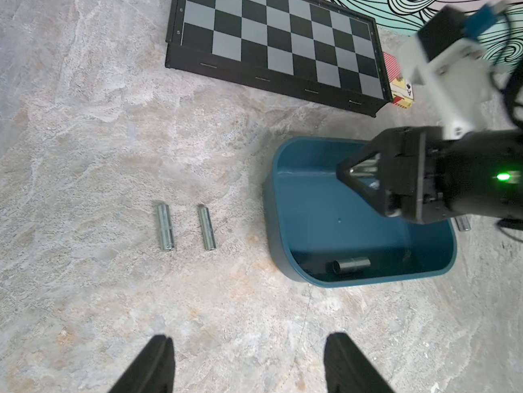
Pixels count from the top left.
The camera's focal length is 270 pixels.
Question: For alignment with the shorter socket seen at [162, 211], what lateral step should the arm take?
(A) left 3.8 in
(B) right 3.8 in
Answer: A

Question: How far does the hand have to reach forward to get level with the shorter socket seen at [162, 211]?
(A) 7.6 in
(B) 55.7 in
(C) 14.7 in
(D) 28.6 in
Answer: A

